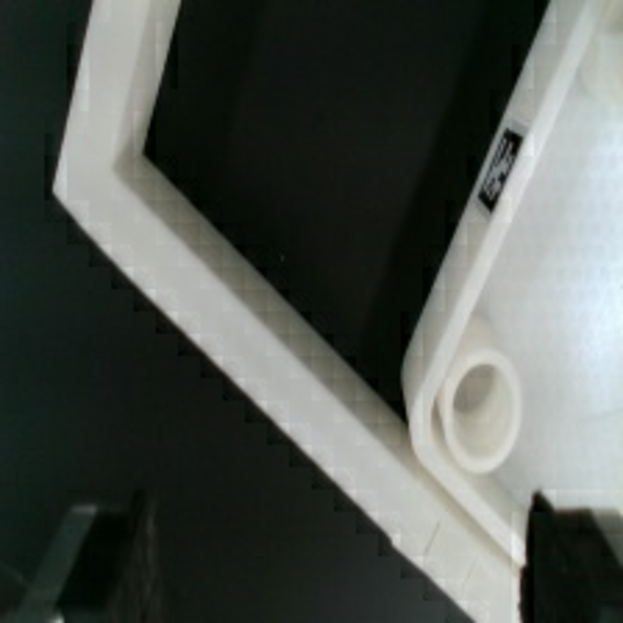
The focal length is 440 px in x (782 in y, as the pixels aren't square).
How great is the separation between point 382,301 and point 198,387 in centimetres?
9.7

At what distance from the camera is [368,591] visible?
0.242 metres

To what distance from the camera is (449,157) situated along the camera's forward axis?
200 millimetres

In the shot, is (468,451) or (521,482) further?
(521,482)

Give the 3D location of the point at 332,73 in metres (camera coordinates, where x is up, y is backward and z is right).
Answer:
(0.059, -0.197, 0.007)

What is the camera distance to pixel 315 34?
19.4cm

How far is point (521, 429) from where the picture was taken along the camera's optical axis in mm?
218

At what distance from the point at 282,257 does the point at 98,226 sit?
0.263 feet

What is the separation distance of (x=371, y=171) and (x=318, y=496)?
10.0 cm

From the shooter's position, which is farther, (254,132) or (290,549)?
(290,549)

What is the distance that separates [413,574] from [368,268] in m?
0.100

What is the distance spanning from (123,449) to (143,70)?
11.6 cm

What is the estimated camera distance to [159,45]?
191mm

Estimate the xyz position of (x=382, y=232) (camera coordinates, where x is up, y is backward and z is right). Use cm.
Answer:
(2.0, -20.7, 3.1)

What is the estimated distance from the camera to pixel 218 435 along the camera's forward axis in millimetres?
231

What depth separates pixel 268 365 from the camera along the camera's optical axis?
192mm

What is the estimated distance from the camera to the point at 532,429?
21.8 centimetres

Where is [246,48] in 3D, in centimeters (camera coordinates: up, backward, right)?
(6.5, -19.8, -3.1)

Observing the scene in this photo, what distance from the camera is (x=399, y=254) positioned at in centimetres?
20.9

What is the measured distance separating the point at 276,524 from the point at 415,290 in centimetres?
10.3

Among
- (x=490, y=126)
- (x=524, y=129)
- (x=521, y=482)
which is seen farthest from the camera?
(x=521, y=482)

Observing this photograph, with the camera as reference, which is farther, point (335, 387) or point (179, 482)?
point (179, 482)

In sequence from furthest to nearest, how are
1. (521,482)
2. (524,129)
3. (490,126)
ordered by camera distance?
1. (521,482)
2. (490,126)
3. (524,129)
